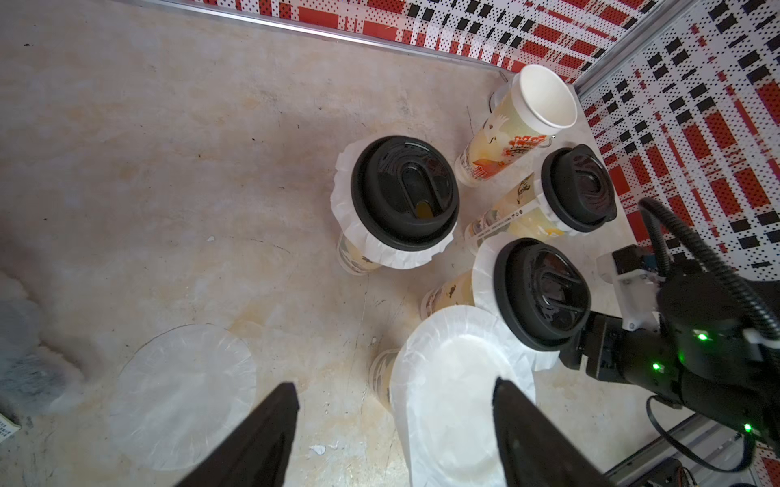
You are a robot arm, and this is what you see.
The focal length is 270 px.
What's the camera depth reading for the lid near <404, 186>? No need to be exact.
200 millimeters
teleop here, will the lid near <404, 186> fit between the pads at 200 millimeters open?
yes
